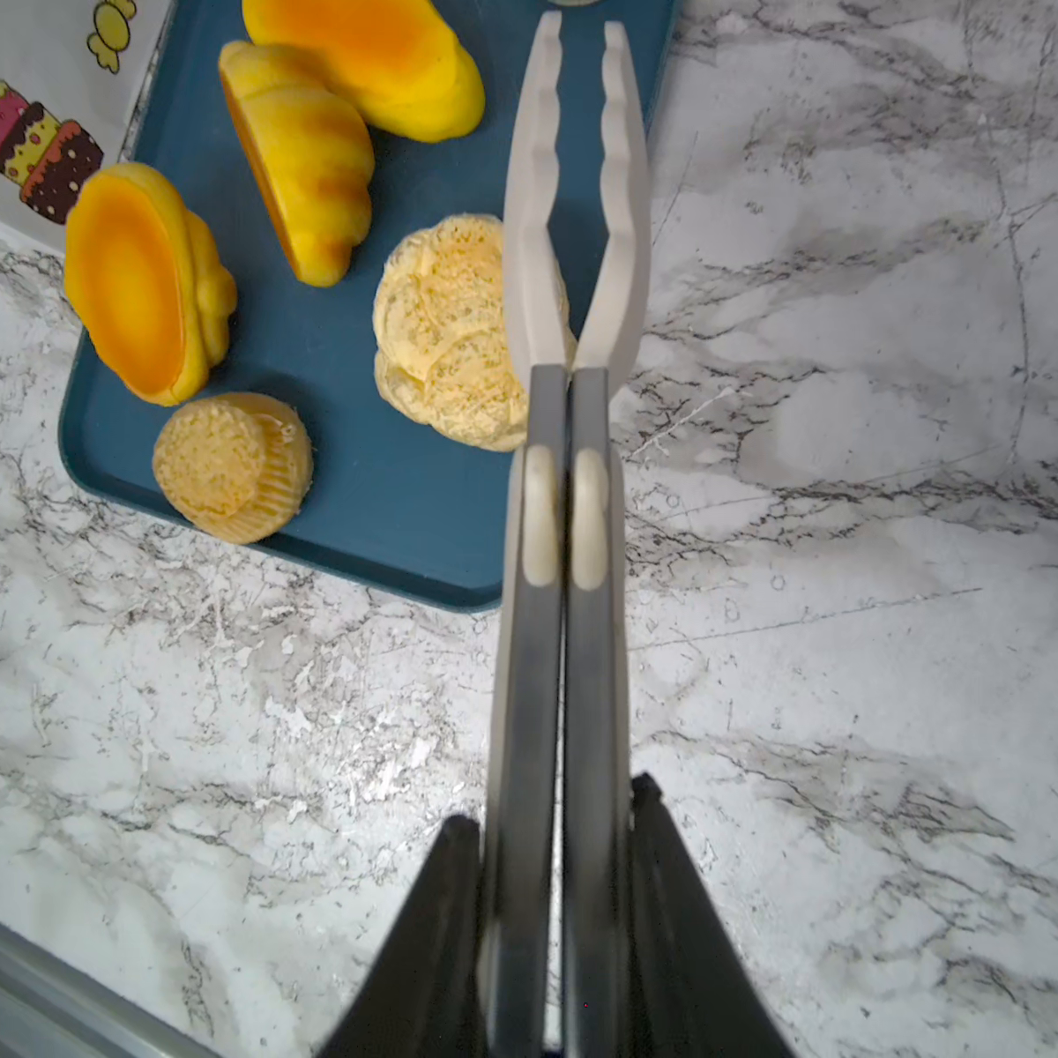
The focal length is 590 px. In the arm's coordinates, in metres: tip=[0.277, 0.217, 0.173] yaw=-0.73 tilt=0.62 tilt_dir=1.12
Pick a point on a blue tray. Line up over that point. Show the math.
Blue tray: pixel (401, 519)
Going straight down, the gripper lands at: (550, 851)
Error right in the image: about -0.104 m
Error up in the image: about 0.069 m
Image right, in the arm's axes = (cos(yaw), sin(yaw)) = (cos(-0.73), sin(-0.73)) = (0.745, -0.667)
Image up, in the arm's axes = (-sin(yaw), cos(yaw)) = (0.667, 0.745)
Move = error right * image right + error up * image up = -0.104 * (0.745, -0.667) + 0.069 * (0.667, 0.745) = (-0.031, 0.121) m
Goal = tip + move = (0.277, 0.217) + (-0.031, 0.121) = (0.246, 0.338) m
Distance to move = sqrt((-0.031)^2 + 0.121^2) = 0.125 m
Lined up before moving (within 0.02 m)? 0.125 >= 0.02, so no
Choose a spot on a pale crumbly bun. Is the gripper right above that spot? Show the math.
Pale crumbly bun: pixel (230, 460)
Going straight down, the gripper lands at: (550, 851)
Error right in the image: about -0.166 m
Error up in the image: about 0.090 m
Image right, in the arm's axes = (cos(yaw), sin(yaw)) = (cos(-0.73), sin(-0.73)) = (0.745, -0.667)
Image up, in the arm's axes = (-sin(yaw), cos(yaw)) = (0.667, 0.745)
Move = error right * image right + error up * image up = -0.166 * (0.745, -0.667) + 0.090 * (0.667, 0.745) = (-0.064, 0.178) m
Goal = tip + move = (0.277, 0.217) + (-0.064, 0.178) = (0.213, 0.395) m
Distance to move = sqrt((-0.064)^2 + 0.178^2) = 0.189 m
Lined up (within 0.02 m)? 0.189 >= 0.02, so no
